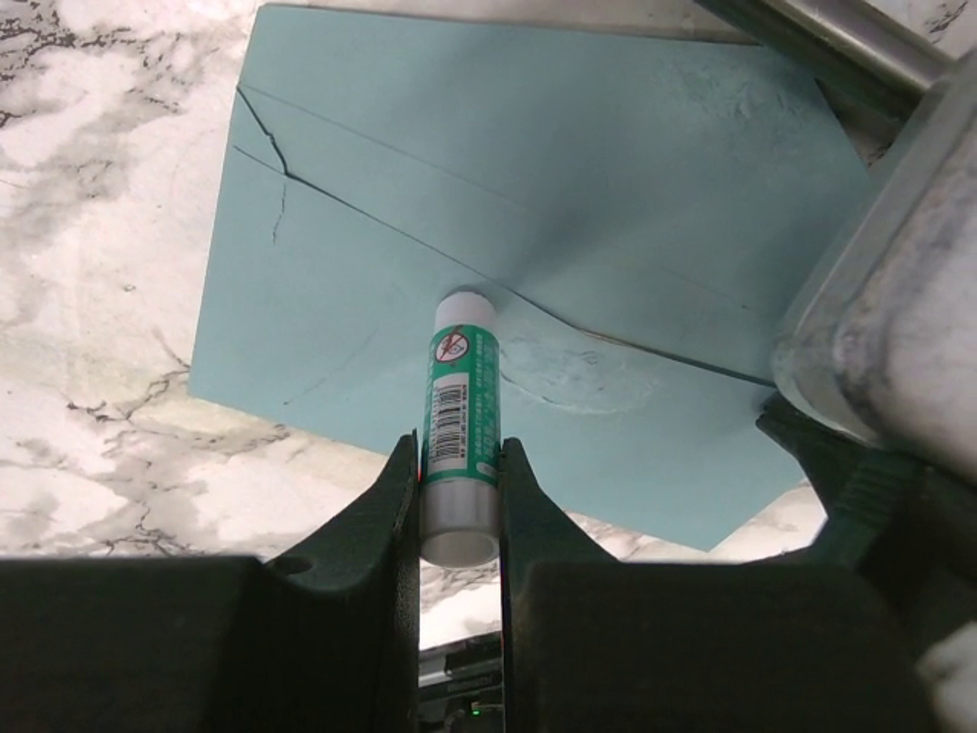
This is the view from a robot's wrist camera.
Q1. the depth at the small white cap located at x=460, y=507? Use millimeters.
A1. 125

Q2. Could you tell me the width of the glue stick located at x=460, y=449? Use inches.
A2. 0.7

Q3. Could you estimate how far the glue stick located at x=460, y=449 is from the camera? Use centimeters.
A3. 13.5

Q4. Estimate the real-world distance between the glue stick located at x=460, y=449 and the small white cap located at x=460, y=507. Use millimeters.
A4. 15

